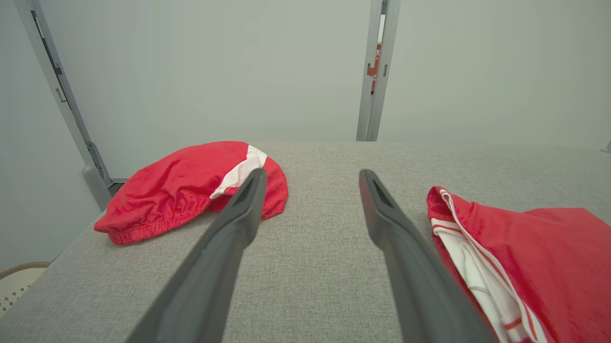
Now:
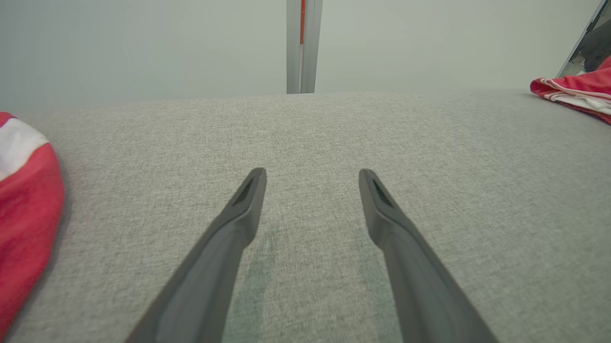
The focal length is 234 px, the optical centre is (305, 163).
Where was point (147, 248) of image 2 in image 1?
[316, 193]
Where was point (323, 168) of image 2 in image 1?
[380, 178]
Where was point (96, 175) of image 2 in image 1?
[286, 170]
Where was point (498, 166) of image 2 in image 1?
[474, 186]
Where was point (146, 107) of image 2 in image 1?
[290, 145]
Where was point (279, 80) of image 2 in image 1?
[352, 130]
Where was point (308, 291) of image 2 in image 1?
hidden
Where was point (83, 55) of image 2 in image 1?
[234, 109]
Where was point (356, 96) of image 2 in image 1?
[404, 146]
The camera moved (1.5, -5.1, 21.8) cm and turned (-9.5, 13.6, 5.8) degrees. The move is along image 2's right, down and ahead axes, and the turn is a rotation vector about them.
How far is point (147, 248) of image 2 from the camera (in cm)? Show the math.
Match in image 1: (316, 193)
Lens distortion: small
Without the rotation = (316, 193) rotated by (9.5, -13.6, -5.8) degrees = (261, 156)
Disparity in x = 261 − 147 = 114 px
Pixels from centre = 261 − 305 = -44 px
Depth = (focal length × move right − pixels from centre × move ahead) / disparity = (234 × 1.5 − (-44) × 21.8) / 114 = (351 − (-959.2)) / 114 = 1310.2 / 114 = 11.5 cm
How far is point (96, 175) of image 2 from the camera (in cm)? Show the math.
Match in image 1: (286, 170)
Lens distortion: too large to triangulate
Estimated depth ≈ 14.8 cm
